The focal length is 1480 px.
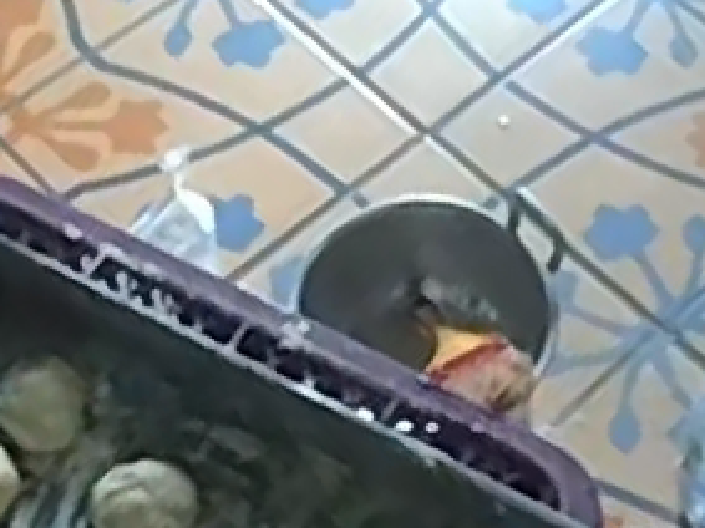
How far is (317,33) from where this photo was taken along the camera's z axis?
124.6 centimetres

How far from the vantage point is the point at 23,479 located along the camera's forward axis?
2.373 ft

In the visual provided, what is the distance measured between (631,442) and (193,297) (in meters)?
0.376

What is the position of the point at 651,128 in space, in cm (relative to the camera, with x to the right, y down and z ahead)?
(24.3, -11.0, 118.6)

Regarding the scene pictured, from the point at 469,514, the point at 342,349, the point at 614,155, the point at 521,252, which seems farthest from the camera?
the point at 614,155

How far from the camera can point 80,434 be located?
726 mm

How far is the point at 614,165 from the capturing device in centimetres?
115.8

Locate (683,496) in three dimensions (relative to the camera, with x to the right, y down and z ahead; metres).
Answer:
(0.226, 0.159, 0.996)

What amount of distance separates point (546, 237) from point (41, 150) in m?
0.430

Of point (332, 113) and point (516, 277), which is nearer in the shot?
point (516, 277)

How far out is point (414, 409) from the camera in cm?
73.2

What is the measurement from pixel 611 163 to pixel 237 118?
0.302 metres

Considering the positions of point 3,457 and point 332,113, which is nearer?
point 3,457

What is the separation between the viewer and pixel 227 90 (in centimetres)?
122.0

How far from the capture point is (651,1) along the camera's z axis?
49.10 inches

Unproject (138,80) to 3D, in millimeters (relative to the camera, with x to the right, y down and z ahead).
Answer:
(-176, -151, 1231)

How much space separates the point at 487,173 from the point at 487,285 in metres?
0.156

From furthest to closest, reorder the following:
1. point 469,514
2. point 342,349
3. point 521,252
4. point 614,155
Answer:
point 614,155 → point 521,252 → point 342,349 → point 469,514

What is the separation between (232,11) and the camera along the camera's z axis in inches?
49.85

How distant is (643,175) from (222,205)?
1.081ft

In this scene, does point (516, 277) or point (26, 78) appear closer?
point (516, 277)

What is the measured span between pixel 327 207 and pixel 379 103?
0.112 meters

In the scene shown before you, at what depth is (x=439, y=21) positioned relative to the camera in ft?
4.136
